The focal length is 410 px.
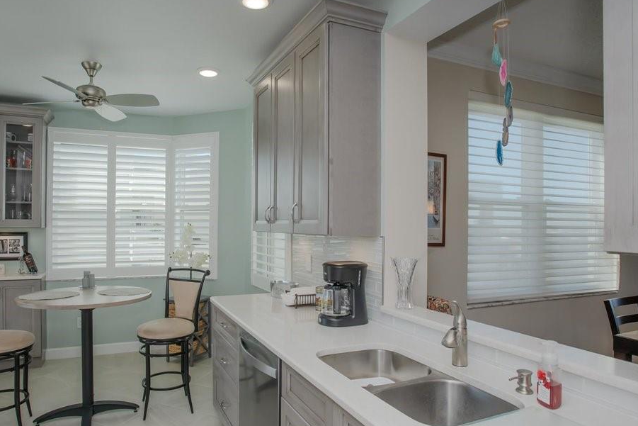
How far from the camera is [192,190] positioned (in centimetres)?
447

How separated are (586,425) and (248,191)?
11.9 ft

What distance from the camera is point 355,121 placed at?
2175mm

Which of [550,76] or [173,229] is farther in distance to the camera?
[173,229]

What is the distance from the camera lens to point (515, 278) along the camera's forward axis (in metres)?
3.33

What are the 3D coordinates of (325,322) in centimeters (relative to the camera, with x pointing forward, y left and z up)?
(217, -3, -58)

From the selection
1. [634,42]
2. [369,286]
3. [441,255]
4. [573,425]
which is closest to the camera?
[634,42]

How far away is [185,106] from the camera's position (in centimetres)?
423

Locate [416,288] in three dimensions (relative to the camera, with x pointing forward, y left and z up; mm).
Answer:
(2266, -519, -411)

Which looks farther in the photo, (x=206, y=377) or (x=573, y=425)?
(x=206, y=377)

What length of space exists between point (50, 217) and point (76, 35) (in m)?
2.25

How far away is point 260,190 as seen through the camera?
9.85 feet

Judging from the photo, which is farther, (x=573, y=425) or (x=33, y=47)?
(x=33, y=47)

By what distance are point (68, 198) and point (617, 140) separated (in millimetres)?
4551

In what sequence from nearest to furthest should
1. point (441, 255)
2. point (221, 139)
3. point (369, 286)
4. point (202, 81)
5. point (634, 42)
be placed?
point (634, 42) → point (369, 286) → point (441, 255) → point (202, 81) → point (221, 139)

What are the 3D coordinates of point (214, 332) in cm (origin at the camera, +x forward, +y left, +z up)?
(279, 72, -82)

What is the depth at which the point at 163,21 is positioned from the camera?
2440mm

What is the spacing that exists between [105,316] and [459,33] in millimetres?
4131

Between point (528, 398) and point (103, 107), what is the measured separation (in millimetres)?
3208

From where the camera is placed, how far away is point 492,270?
3212mm

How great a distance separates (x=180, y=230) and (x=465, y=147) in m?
3.01

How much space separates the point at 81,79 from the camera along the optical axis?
3.37 meters

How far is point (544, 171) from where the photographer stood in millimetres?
3562
